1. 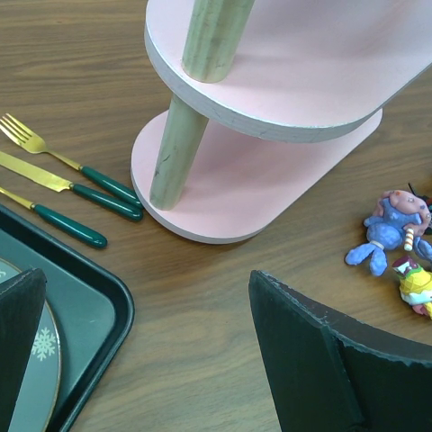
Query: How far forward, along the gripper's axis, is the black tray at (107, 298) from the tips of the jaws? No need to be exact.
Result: 9 cm
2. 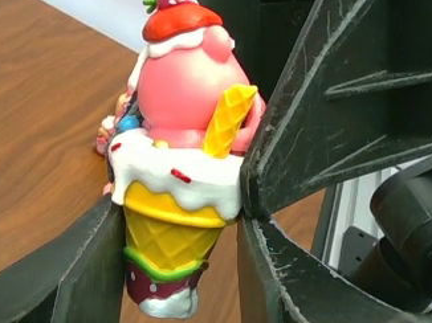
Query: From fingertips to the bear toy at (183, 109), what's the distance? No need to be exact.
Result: 4 cm
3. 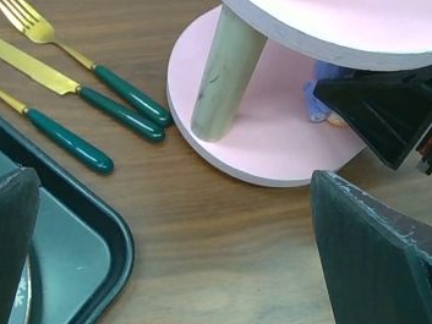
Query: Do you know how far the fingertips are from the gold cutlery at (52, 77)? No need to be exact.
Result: 29 cm
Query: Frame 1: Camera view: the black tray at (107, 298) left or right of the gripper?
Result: Left
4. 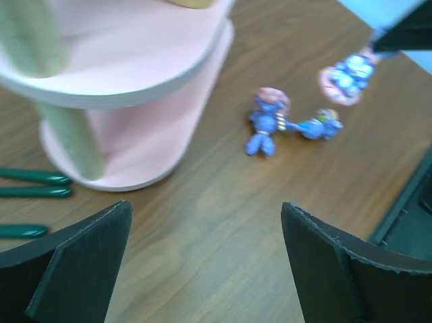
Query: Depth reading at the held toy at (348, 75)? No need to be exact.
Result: 34 cm
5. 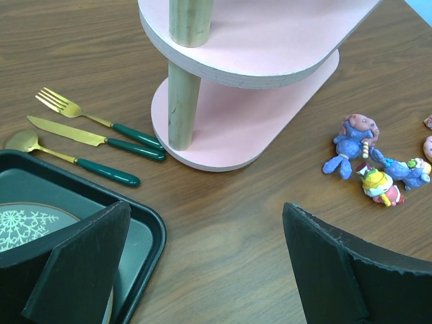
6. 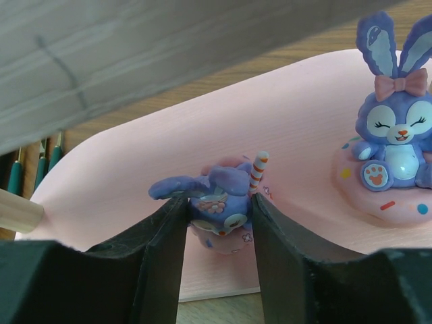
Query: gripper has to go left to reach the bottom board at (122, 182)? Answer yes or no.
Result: Yes
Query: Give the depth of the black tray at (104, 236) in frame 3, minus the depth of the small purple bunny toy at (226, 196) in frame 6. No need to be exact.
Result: 21 cm
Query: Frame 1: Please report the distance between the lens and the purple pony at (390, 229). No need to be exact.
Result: 38 cm
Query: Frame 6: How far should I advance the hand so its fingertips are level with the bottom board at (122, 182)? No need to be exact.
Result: 6 cm
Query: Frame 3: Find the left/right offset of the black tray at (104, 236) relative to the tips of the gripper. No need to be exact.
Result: Left 6 cm
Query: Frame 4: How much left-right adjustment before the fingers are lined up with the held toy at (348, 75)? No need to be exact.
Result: Right 18 cm
